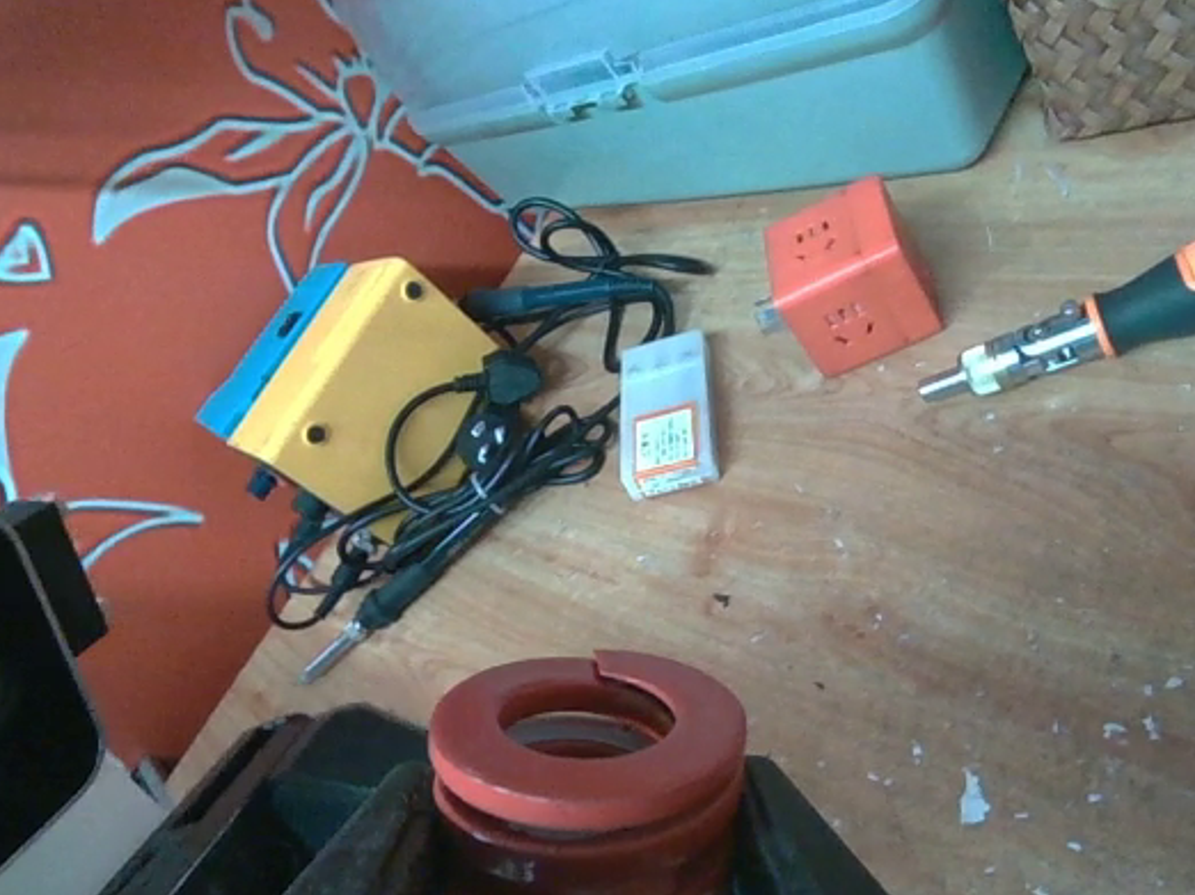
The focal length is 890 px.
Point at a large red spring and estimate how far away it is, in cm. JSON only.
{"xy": [587, 786], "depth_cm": 7.5}
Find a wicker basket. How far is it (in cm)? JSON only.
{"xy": [1136, 37], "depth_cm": 36.2}
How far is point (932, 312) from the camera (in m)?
0.398
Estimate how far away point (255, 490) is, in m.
0.622
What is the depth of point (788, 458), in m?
0.426
